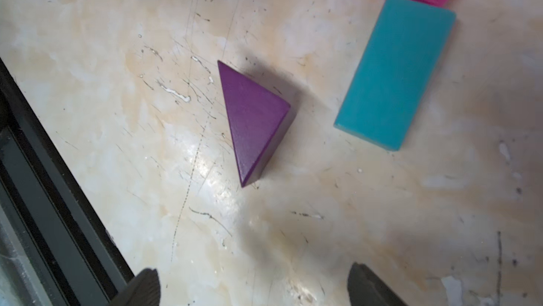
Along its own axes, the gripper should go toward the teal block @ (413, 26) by 7.1 cm to the right and 7.9 cm up.
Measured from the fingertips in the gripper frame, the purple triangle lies 0.1 cm to the right, 4.7 cm up and 4.5 cm forward.
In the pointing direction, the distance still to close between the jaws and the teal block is 5.9 cm.
